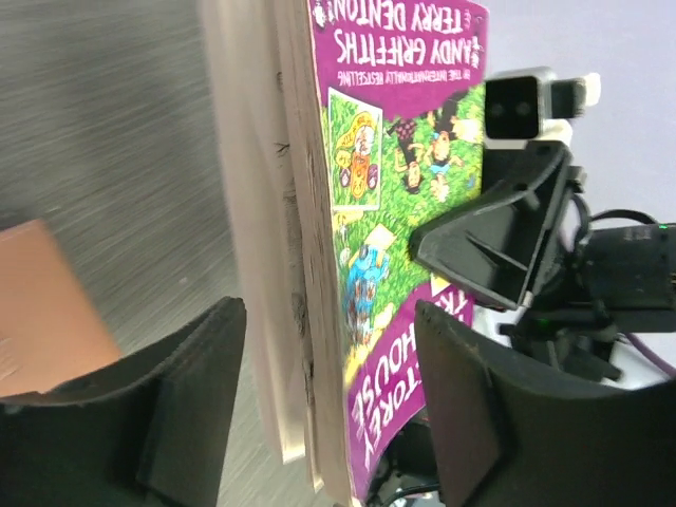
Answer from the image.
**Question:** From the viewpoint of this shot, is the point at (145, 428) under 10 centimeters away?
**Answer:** Yes.

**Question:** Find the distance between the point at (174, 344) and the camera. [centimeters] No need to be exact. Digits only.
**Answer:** 10

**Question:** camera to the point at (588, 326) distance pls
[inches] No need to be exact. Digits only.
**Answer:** 11

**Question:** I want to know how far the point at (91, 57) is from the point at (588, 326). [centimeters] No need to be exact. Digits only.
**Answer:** 36

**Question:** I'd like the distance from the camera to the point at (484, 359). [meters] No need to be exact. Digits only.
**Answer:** 0.09

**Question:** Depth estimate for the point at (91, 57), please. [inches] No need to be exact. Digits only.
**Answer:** 10

